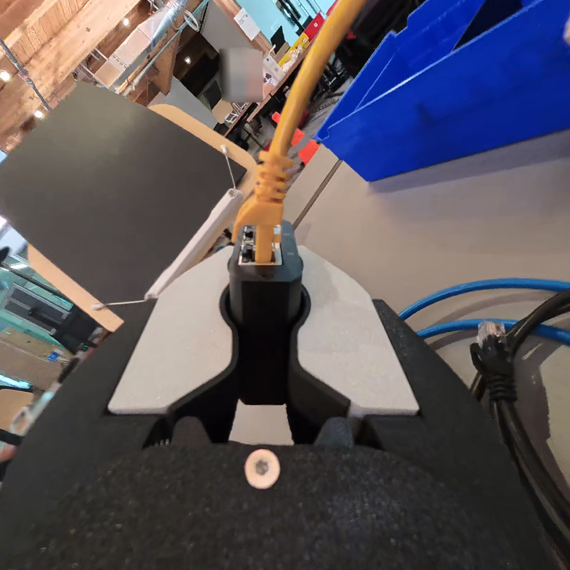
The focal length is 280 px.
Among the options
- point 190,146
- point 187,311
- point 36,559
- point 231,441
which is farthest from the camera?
point 190,146

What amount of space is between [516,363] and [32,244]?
57.9 cm

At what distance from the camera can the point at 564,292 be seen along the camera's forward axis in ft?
0.52

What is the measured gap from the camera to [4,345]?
13.979 ft

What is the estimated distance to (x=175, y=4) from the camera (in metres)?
4.36

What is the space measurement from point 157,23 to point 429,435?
21.271 ft

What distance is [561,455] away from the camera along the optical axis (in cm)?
13.8

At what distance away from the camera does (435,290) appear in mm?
232

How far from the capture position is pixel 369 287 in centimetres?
28.7

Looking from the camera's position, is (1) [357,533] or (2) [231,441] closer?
(1) [357,533]

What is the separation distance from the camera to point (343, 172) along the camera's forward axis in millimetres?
506

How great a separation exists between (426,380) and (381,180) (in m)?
0.37

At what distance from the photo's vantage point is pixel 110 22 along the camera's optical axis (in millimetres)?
3899

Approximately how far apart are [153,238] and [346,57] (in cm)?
335.3

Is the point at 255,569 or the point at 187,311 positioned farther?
the point at 187,311

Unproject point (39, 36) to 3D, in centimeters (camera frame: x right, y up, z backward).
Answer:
(-331.6, 336.6, -343.2)

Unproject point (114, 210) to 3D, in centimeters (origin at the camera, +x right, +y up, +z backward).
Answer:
(-26.6, 11.8, -41.7)

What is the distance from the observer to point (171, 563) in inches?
1.59

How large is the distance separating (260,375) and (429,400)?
0.161 ft

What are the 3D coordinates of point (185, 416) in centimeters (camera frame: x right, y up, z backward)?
(-2.3, -2.9, -6.4)

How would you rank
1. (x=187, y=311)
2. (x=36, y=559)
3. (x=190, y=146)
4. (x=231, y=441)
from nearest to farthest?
(x=36, y=559), (x=187, y=311), (x=231, y=441), (x=190, y=146)

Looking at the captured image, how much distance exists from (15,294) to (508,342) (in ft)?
6.68
